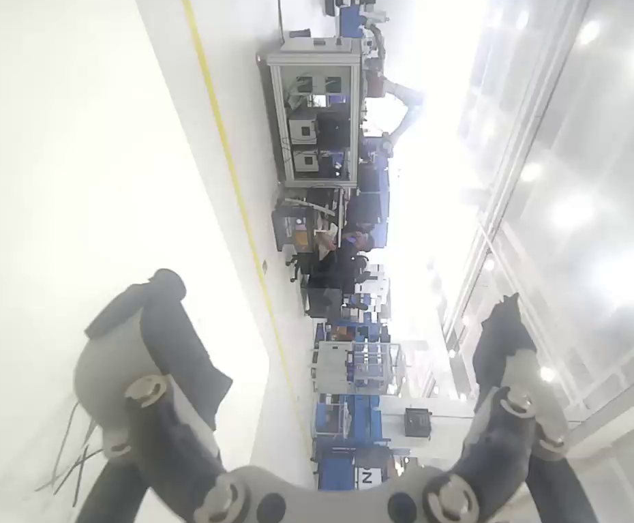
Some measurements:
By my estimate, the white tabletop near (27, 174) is 28.4 cm from the camera.
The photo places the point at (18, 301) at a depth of 26.9 cm.
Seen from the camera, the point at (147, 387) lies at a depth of 8.4 cm.
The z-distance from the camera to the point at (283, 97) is 298.4 cm.
